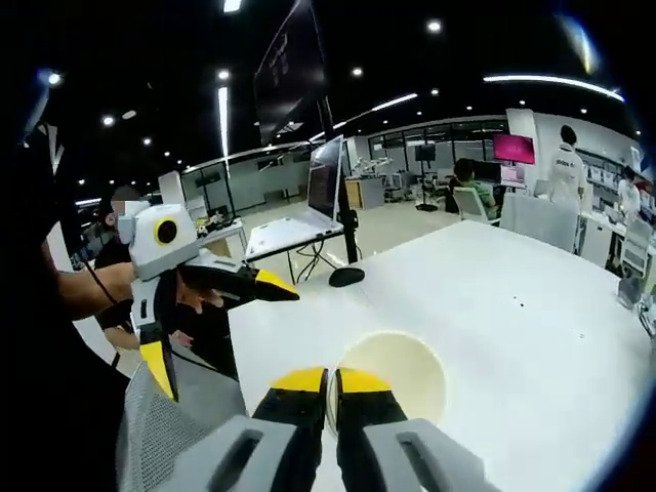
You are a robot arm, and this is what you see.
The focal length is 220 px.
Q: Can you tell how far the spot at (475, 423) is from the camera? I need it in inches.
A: 7.3 in
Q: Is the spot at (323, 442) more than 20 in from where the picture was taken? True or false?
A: false
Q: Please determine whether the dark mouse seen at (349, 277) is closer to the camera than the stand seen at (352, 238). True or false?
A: true
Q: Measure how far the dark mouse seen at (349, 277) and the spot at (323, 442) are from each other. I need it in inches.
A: 17.5 in
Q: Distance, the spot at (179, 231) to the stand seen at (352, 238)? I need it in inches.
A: 24.5 in
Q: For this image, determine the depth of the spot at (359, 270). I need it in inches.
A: 24.6 in
